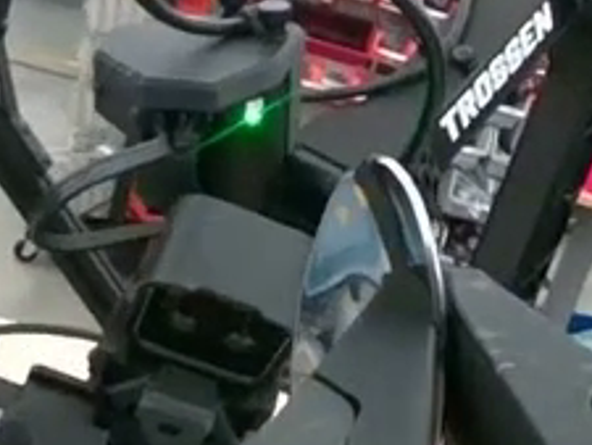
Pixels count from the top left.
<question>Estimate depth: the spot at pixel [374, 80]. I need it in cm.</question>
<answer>41</answer>
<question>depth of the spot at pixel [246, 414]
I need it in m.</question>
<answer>0.27</answer>
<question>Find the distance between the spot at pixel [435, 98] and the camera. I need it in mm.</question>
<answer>390</answer>
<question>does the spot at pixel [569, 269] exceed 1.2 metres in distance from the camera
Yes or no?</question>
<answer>yes</answer>
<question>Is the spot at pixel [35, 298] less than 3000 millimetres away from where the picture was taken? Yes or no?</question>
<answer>yes</answer>
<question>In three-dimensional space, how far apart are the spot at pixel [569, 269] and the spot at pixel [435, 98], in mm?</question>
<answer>2292</answer>
